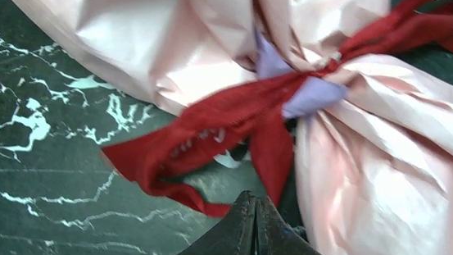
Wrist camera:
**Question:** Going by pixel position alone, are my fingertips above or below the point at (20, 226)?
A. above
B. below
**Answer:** A

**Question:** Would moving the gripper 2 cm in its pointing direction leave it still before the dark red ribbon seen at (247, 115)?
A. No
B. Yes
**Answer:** B

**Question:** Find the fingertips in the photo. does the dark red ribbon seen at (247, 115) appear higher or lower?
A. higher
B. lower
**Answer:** A

